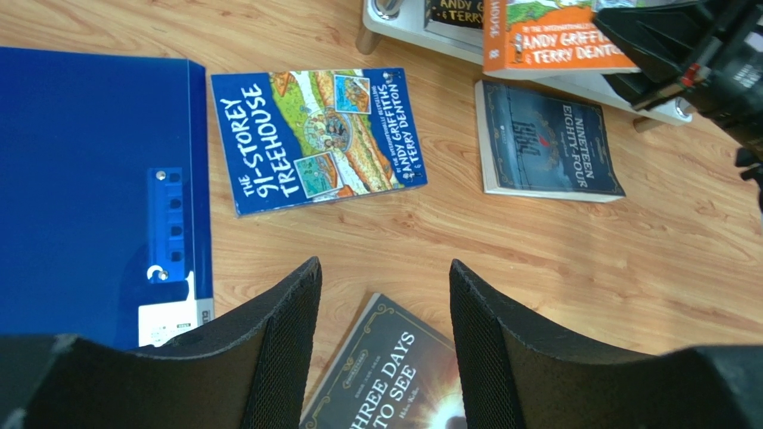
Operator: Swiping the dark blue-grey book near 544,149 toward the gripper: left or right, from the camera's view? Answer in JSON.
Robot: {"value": "left"}
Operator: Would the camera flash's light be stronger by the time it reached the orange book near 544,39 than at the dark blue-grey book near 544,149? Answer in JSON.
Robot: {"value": "yes"}
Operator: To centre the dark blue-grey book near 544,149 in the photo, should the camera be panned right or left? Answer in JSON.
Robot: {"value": "right"}
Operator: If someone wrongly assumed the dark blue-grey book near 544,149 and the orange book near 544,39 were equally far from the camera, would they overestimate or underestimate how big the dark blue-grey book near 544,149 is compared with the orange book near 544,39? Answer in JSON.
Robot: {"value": "underestimate"}
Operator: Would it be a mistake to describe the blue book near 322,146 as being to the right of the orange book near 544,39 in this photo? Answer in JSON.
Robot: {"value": "yes"}
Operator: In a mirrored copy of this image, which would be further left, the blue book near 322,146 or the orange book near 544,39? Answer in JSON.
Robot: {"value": "the orange book"}
